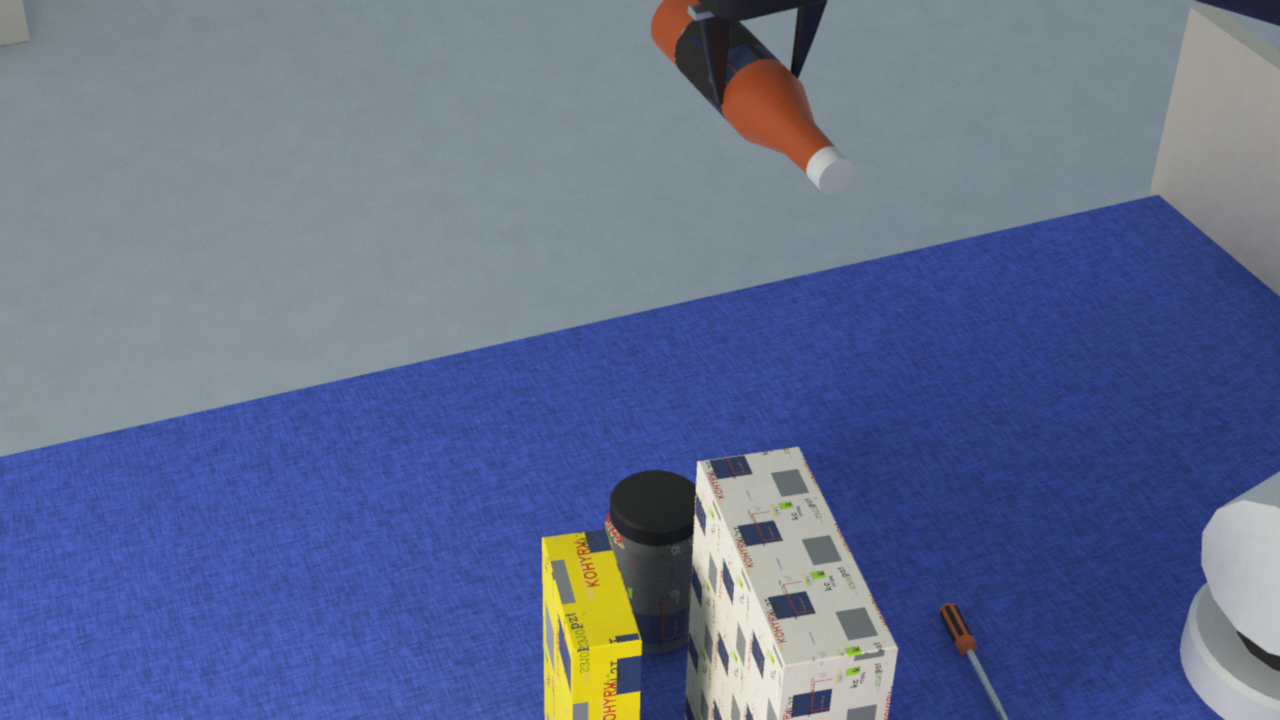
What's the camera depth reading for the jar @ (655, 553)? 110.6 centimetres
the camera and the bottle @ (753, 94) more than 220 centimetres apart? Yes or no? no
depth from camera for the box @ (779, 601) 91.2 centimetres
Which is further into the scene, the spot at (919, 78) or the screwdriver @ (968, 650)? the spot at (919, 78)
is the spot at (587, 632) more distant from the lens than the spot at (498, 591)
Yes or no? no
